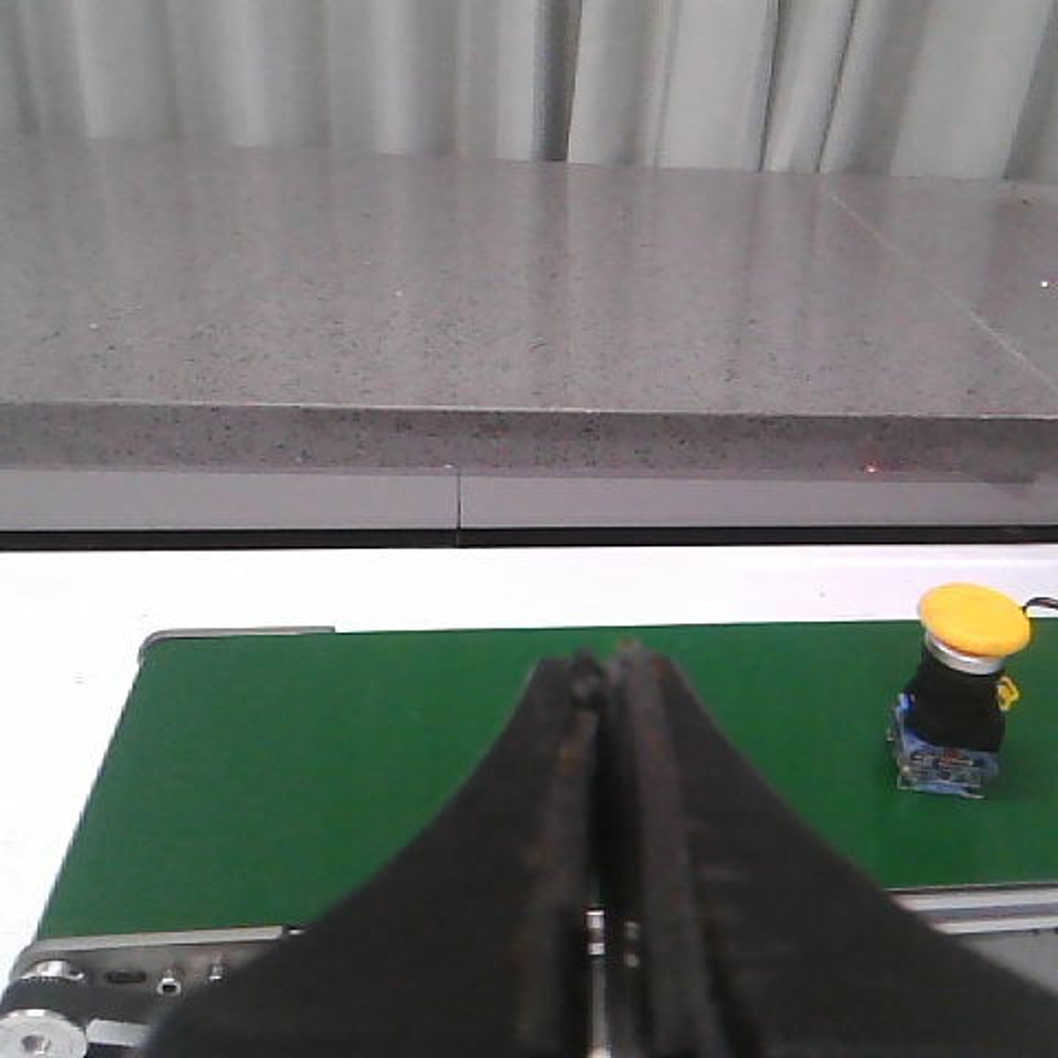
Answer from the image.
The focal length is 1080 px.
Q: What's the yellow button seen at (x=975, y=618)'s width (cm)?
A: Around 3.7 cm
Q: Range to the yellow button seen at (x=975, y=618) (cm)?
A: Around 38.6 cm
